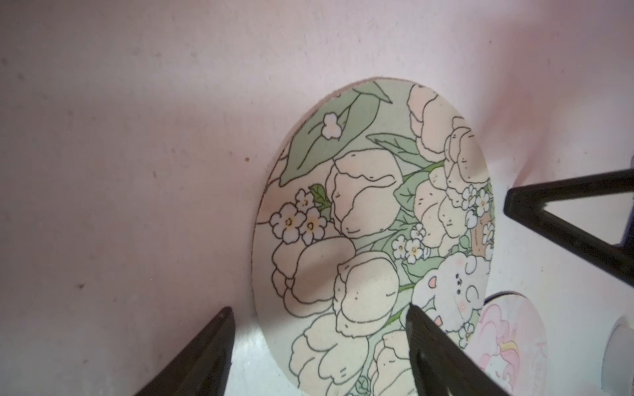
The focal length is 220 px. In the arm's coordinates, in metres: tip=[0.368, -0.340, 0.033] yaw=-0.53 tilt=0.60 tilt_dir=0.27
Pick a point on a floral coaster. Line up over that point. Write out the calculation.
Floral coaster: pixel (373, 234)
Going straight down, the gripper lands at: (303, 303)
Error right in the picture ≈ 0.042 m
Error up in the picture ≈ 0.028 m
Picture right, in the arm's axes = (cos(yaw), sin(yaw)) = (cos(-0.53), sin(-0.53)) = (0.863, -0.506)
Picture up, in the arm's axes = (-sin(yaw), cos(yaw)) = (0.506, 0.863)
Move = error right · picture right + error up · picture up = 0.042 · (0.863, -0.506) + 0.028 · (0.506, 0.863) = (0.050, 0.003) m
New position = tip + move = (0.368, -0.340) + (0.050, 0.003) = (0.418, -0.337) m
Length of the move = √(0.050² + 0.003²) = 0.050 m
Lined up already (within 0.02 m)? 0.050 ≥ 0.02, so no
